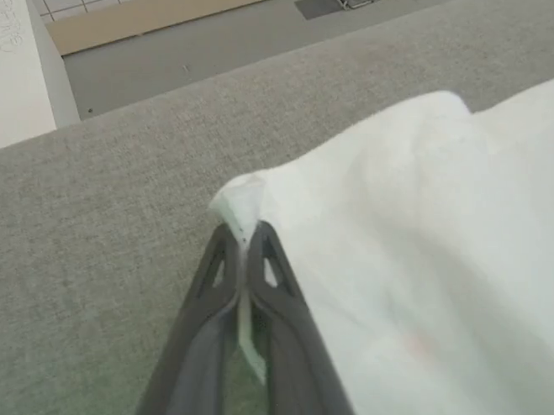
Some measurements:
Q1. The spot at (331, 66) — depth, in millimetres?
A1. 186 mm or so.

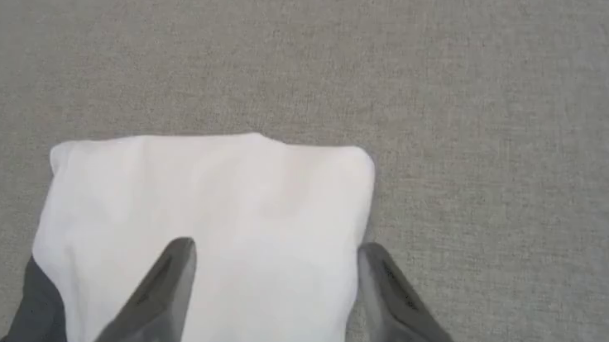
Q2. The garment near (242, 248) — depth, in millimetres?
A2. 184 mm or so.

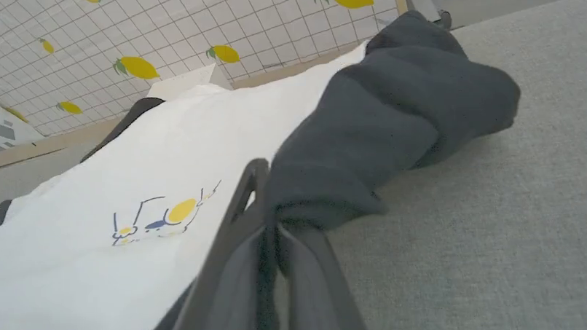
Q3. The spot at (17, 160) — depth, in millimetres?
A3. 1399 mm or so.

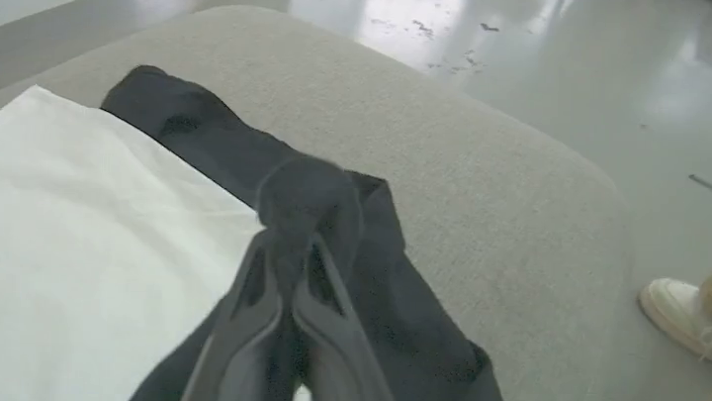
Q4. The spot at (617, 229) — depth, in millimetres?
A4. 441 mm or so.

